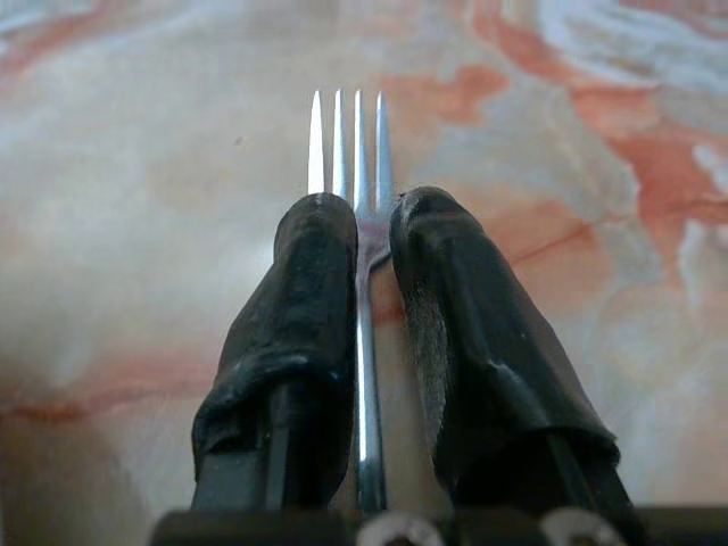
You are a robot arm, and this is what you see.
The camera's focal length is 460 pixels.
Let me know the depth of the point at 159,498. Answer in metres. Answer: 0.082 metres from the camera.
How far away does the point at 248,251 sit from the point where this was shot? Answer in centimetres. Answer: About 11.2 centimetres from the camera.
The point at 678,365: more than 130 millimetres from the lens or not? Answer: No.
